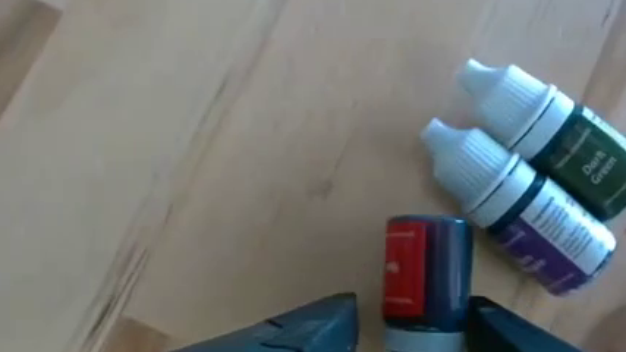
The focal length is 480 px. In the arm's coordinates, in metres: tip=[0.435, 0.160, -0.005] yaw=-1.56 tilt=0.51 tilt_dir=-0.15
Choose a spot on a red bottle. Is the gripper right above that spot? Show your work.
Red bottle: pixel (421, 294)
Spot straight below the gripper: (418, 312)
Error right in the image ~ -0.001 m
Error up in the image ~ 0.004 m
Image right, in the arm's axes = (cos(yaw), sin(yaw)) = (cos(-1.56), sin(-1.56)) = (0.011, -1.000)
Image up, in the arm's axes = (-sin(yaw), cos(yaw)) = (1.000, 0.011)
Move = error right * image right + error up * image up = -0.001 * (0.011, -1.000) + 0.004 * (1.000, 0.011) = (0.004, 0.001) m
Goal = tip + move = (0.435, 0.160) + (0.004, 0.001) = (0.439, 0.161) m
Distance to move = sqrt(0.004**2 + 0.001**2) = 0.004 m
Lined up (within 0.02 m)? 0.004 < 0.02, so yes
